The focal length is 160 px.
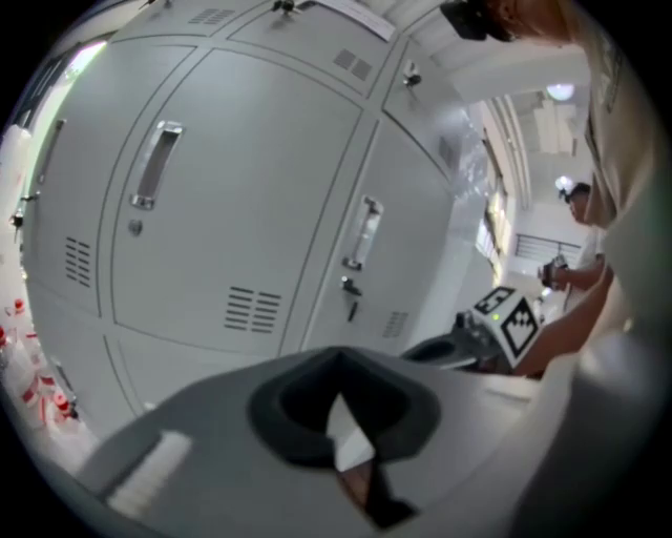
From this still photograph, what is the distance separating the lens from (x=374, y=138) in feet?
0.67

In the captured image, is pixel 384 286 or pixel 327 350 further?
pixel 384 286

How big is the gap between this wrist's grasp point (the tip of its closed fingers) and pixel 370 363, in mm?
31

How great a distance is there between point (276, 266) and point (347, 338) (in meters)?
0.17

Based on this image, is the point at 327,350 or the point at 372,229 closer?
the point at 327,350

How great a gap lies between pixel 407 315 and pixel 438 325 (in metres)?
0.12

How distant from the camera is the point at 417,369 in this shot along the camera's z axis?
0.07 metres

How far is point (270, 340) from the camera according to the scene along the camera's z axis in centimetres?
21.2

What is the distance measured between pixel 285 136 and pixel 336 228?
0.14 meters

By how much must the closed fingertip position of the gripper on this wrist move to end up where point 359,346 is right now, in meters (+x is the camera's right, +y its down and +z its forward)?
(0.033, 0.095, 0.176)

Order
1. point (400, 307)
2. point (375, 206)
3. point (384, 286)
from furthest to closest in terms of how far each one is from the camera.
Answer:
point (400, 307)
point (384, 286)
point (375, 206)

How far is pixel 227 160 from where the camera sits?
137mm

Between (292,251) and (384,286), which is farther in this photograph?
(384,286)

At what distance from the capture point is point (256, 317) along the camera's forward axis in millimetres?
196

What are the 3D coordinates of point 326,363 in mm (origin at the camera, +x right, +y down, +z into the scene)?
(-7, 56, 87)

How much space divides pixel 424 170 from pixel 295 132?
0.849 feet

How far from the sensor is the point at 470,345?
0.482 feet

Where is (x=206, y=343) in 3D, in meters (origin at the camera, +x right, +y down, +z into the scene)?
(-0.182, 0.101, 0.168)

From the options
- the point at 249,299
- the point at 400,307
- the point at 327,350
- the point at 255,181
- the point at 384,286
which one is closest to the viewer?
the point at 327,350

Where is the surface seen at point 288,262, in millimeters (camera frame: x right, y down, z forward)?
(-65, -10, 200)

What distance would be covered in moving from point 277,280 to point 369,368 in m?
0.16

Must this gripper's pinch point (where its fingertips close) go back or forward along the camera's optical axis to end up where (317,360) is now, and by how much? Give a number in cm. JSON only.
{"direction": "back", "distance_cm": 2.5}

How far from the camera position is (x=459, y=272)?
35.7 centimetres

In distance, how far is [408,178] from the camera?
25.1 cm

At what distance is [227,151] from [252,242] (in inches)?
4.48

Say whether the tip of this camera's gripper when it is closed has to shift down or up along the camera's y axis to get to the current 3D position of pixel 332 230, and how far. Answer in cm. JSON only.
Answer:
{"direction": "up", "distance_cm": 10.8}

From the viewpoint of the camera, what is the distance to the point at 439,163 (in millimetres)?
292
